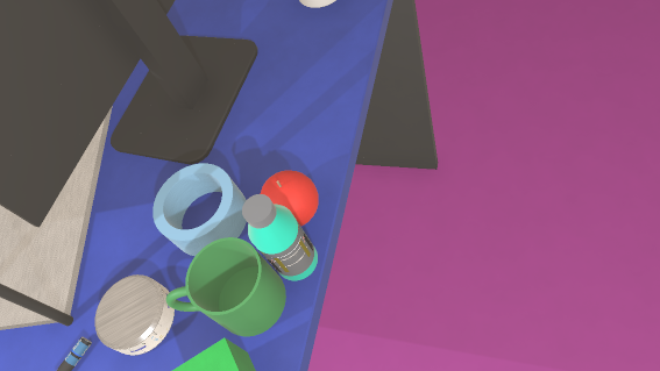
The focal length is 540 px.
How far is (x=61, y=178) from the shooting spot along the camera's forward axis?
1.957 ft

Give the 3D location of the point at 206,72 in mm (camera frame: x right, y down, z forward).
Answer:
(-183, -167, 788)

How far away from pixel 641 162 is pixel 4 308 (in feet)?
4.182

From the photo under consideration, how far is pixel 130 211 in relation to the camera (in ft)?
2.315

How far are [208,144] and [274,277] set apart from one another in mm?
238

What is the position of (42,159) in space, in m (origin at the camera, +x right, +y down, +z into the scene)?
(-0.311, -0.028, 0.570)

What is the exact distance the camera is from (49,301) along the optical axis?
2.137 feet

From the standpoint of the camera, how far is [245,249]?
569mm

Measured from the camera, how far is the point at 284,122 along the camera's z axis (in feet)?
2.352

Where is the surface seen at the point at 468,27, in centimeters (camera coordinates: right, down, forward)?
(39.8, -45.7, 157.4)

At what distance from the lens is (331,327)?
1230 mm

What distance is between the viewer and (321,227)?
62.5cm

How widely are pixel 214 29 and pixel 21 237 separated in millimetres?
418

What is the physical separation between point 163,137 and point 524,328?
32.50 inches

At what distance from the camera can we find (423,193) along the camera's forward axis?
1.343 m

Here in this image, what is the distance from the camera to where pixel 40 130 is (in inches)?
22.08
